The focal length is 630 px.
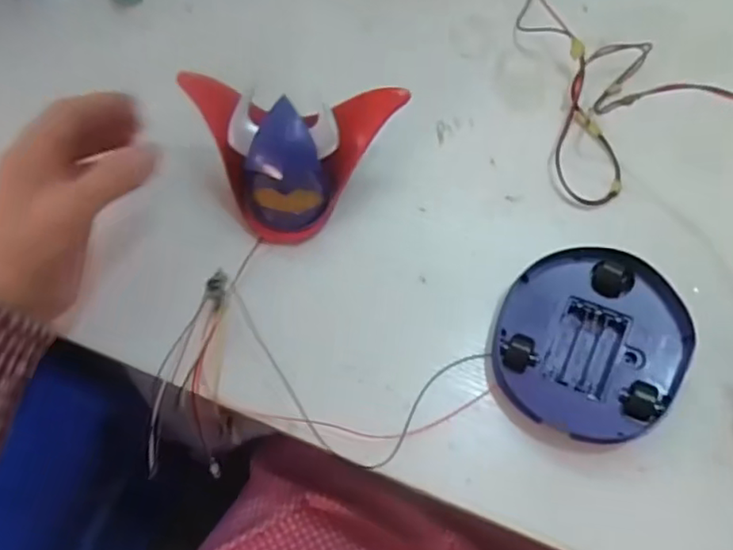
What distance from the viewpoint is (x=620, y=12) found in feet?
1.535

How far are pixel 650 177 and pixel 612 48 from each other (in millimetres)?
92

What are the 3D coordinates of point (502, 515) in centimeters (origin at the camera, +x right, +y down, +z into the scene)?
(7.6, 13.5, 35.1)

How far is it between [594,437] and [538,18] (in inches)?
11.55

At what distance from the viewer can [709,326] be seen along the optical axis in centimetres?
38.8

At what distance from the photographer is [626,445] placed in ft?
1.207

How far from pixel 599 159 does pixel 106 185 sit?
31.1 centimetres

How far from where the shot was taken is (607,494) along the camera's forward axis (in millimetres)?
359

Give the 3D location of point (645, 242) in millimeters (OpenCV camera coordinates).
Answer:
(182, -21, 407)

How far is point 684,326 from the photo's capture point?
1.161 ft

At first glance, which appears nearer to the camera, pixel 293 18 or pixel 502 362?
pixel 502 362

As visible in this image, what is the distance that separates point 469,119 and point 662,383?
0.211m

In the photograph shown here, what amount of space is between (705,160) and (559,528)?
0.846 feet

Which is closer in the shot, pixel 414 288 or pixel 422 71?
pixel 414 288

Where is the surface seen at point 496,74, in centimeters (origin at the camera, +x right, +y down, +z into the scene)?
(9.2, -14.2, 44.3)

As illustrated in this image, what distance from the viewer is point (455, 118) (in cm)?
43.3

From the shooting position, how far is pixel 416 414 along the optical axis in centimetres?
36.8

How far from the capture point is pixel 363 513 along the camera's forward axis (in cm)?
51.5

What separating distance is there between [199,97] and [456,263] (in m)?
0.186

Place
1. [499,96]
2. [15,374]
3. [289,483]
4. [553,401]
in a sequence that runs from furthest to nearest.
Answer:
[289,483] > [499,96] > [553,401] > [15,374]

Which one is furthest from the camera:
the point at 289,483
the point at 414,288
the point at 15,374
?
the point at 289,483

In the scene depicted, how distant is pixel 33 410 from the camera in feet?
1.526
